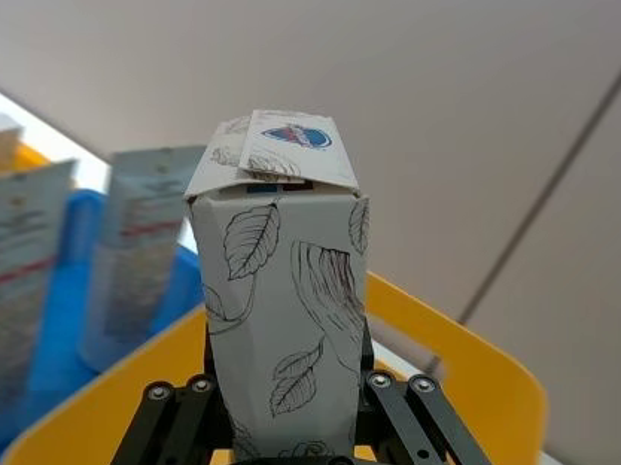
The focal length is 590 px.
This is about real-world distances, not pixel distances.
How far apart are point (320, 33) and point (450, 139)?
0.472 feet

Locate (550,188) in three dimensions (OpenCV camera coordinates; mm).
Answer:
(187, -34, 476)

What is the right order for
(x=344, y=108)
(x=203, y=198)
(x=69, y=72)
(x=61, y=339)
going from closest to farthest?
(x=203, y=198)
(x=61, y=339)
(x=344, y=108)
(x=69, y=72)

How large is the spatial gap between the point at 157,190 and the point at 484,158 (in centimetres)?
28.0

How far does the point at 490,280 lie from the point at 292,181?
0.437 metres

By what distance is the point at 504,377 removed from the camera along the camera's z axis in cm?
34.4

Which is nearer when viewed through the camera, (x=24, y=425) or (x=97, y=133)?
(x=24, y=425)

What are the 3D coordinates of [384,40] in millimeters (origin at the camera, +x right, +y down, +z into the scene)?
(60, -156, 495)

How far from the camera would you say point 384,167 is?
0.531 metres

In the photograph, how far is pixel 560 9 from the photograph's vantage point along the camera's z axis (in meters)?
0.434

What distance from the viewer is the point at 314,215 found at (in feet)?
0.374

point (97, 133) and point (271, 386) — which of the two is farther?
point (97, 133)

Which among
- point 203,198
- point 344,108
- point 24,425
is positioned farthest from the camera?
point 344,108

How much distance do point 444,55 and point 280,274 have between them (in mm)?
406

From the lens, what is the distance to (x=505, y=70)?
463mm

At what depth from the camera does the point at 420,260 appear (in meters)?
0.544

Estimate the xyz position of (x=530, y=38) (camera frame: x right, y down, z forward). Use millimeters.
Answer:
(160, -142, 448)

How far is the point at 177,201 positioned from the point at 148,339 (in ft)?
0.357

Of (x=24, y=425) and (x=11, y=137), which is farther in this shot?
(x=11, y=137)

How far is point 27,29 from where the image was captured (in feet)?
2.189

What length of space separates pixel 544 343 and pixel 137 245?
36.3 cm

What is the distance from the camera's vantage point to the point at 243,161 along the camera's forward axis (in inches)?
4.79

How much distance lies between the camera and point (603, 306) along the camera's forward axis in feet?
1.592
